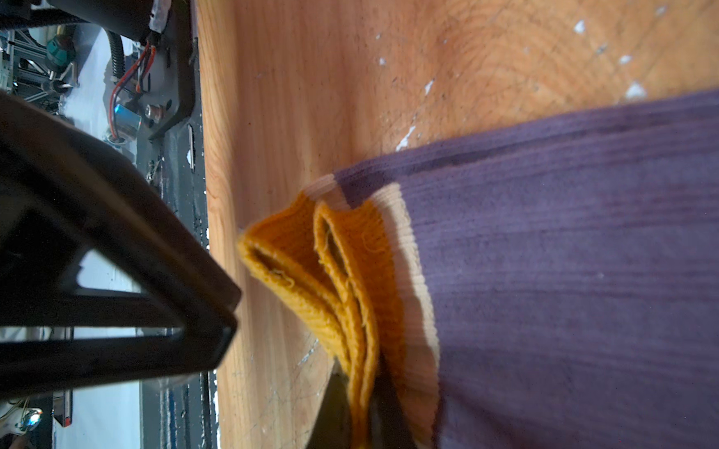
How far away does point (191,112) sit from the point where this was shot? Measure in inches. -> That's 8 inches.
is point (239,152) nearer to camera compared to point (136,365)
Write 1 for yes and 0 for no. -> 0
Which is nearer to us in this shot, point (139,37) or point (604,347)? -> Point (604,347) is closest.
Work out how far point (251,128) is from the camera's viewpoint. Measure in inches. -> About 6 inches.
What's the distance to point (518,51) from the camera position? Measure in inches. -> Depth: 3 inches.
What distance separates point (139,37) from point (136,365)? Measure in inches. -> Around 10 inches.
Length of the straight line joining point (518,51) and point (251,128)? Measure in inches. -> Just about 5 inches.
